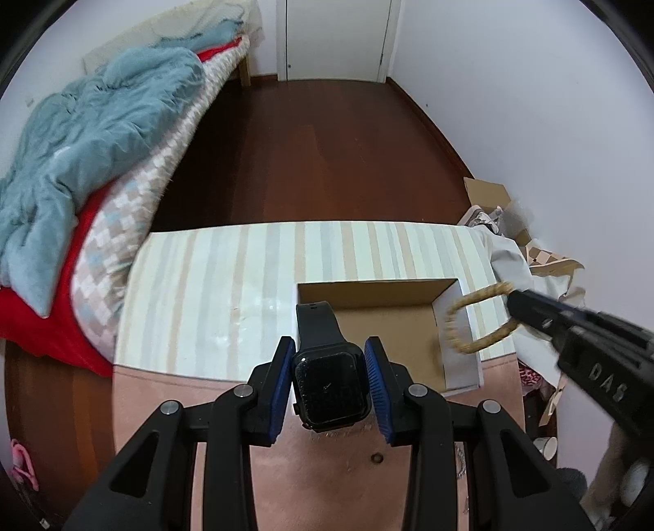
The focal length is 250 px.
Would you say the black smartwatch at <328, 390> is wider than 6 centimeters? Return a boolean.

False

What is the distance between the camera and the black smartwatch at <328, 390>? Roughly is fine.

I'd estimate 10 centimeters.

